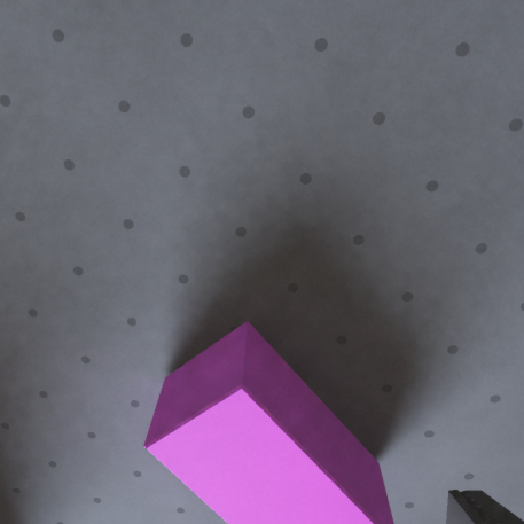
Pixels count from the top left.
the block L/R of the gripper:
right
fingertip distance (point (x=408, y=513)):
12.9 cm
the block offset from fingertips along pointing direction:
3.8 cm
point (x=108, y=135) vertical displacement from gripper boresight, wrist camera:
up by 8.6 cm
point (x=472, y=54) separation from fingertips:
13.3 cm
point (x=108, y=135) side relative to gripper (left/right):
left
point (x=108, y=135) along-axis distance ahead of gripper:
5.8 cm
